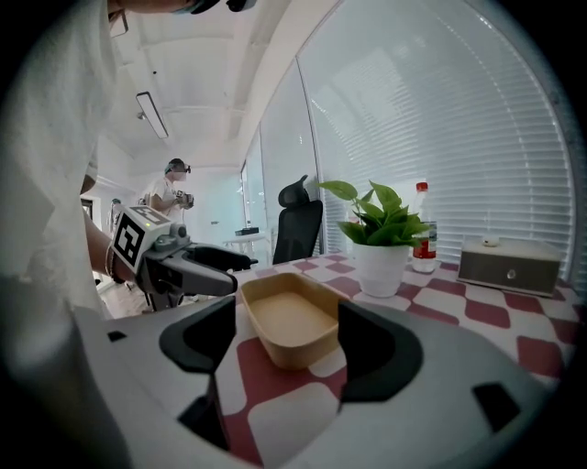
Question: How much more remote from the camera is the surface at x=308, y=302 than the container @ x=290, y=321? Round it. Don't guess: give 'absent' if it isn't shown.
Answer: roughly 4 cm

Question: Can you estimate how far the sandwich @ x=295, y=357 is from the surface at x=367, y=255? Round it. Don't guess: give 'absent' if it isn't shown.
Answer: absent

Question: what is distance between the surface at x=245, y=315 and the surface at x=246, y=337
Round it.
Answer: roughly 6 cm

